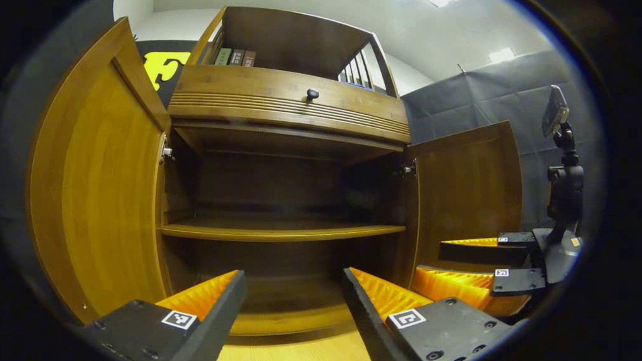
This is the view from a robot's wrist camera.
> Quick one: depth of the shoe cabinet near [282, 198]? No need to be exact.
Roughly 698 millimeters.
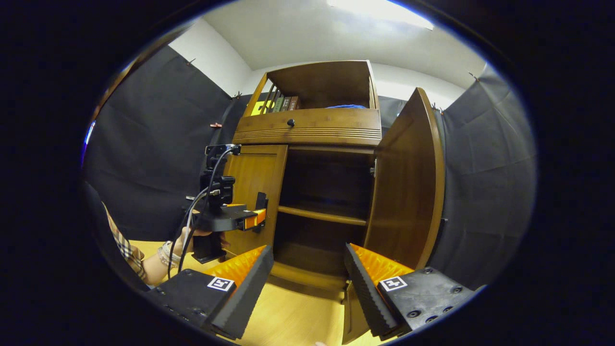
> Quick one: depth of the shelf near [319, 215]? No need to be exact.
Roughly 411 millimeters.
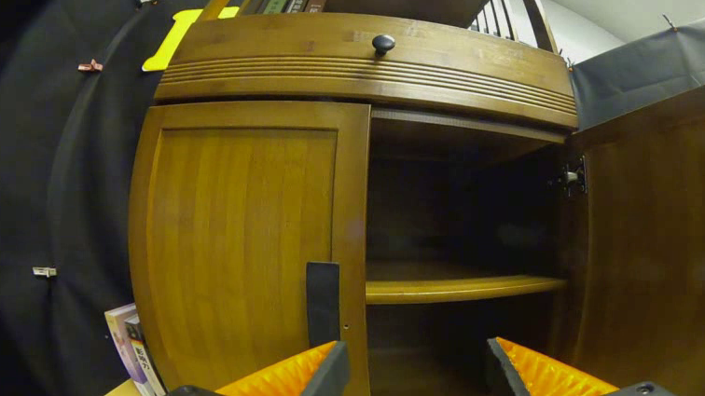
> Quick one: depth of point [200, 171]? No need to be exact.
Roughly 302 millimeters.
